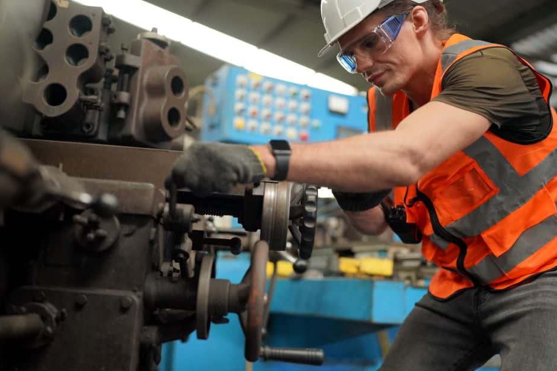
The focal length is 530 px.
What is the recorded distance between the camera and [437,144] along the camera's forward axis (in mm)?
889

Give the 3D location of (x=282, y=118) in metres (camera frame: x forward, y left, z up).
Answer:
(2.93, -0.02, 0.37)

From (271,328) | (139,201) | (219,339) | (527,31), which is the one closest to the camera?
(139,201)

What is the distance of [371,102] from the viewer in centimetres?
153

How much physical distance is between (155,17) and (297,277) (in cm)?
359

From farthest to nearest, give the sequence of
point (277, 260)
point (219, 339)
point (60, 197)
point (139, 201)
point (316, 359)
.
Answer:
1. point (219, 339)
2. point (277, 260)
3. point (316, 359)
4. point (139, 201)
5. point (60, 197)

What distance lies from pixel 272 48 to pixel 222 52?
0.56 meters

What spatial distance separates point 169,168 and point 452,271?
711 millimetres

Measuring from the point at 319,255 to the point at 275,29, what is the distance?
321 cm

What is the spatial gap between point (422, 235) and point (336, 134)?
172 centimetres

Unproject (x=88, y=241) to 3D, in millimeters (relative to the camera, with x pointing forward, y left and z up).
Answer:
(808, 288, -85)

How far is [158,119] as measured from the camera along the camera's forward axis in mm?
1040

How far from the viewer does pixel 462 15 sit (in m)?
4.68

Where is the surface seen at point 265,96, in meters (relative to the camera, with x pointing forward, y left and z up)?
(2.90, 0.07, 0.48)

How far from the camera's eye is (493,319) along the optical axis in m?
1.12

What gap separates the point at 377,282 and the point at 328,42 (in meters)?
0.82

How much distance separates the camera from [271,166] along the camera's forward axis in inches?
32.2

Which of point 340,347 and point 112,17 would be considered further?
point 340,347

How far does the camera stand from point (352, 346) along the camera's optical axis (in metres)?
2.59

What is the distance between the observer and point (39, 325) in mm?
763

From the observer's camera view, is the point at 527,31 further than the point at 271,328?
Yes

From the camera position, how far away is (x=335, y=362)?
2.18 metres

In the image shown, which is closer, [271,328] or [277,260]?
[277,260]
